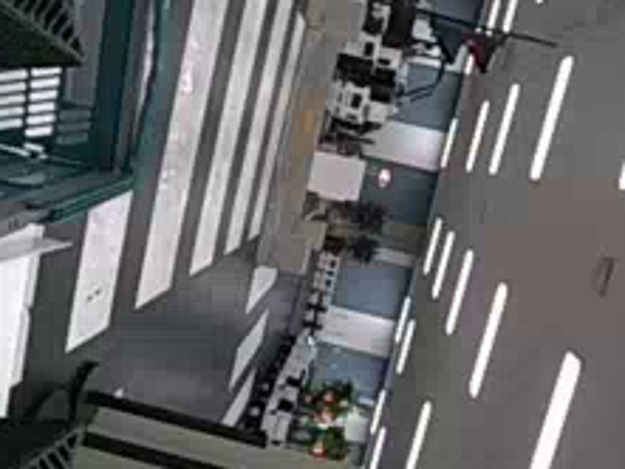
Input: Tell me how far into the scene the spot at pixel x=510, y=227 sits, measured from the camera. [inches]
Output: ~270.0in
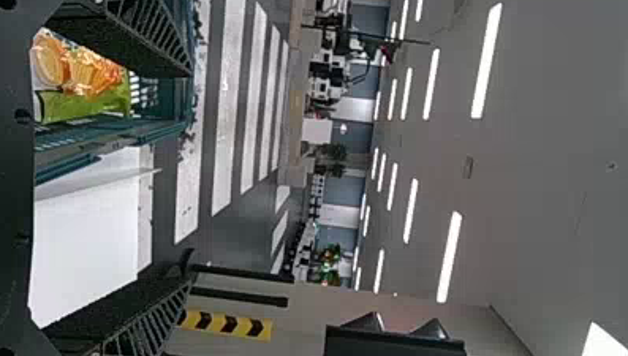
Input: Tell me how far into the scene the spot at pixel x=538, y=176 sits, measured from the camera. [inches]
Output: ~104.0in
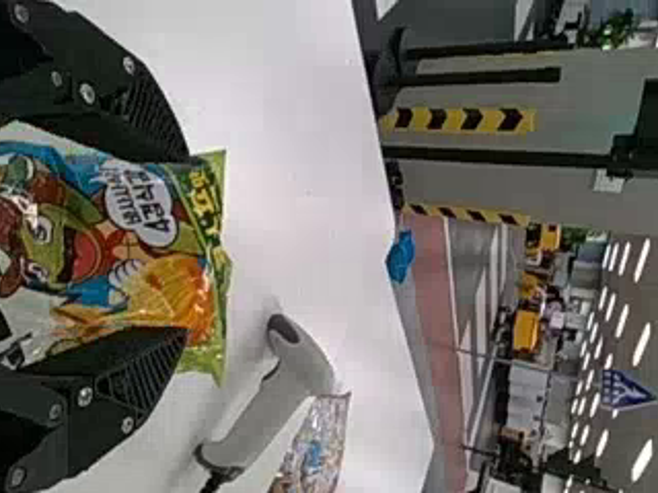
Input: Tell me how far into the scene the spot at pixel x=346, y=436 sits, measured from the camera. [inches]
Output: ~31.7in
